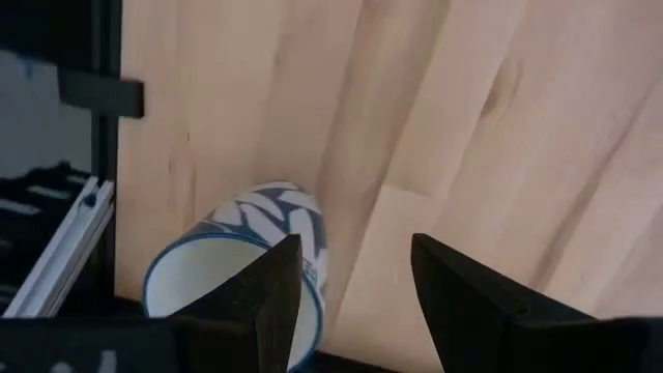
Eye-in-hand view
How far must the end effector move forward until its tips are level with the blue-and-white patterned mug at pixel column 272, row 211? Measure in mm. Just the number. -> 59
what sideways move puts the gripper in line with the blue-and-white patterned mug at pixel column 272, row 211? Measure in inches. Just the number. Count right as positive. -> -1.6
